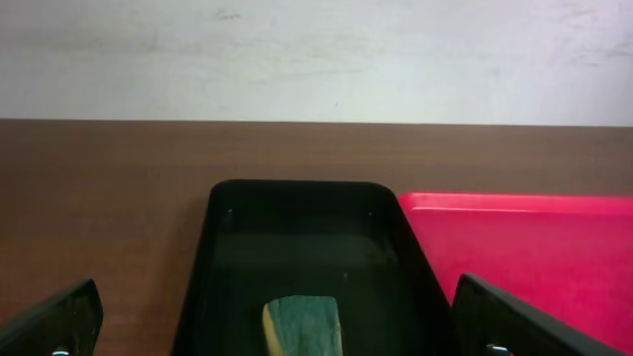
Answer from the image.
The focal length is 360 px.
Operator: How far the fingers are from the tray at <302, 238> in inches? Roughly is fine. Tell me briefly.
Robot: The straight-line distance between the gripper tips and the tray at <302, 238> is 11 inches.
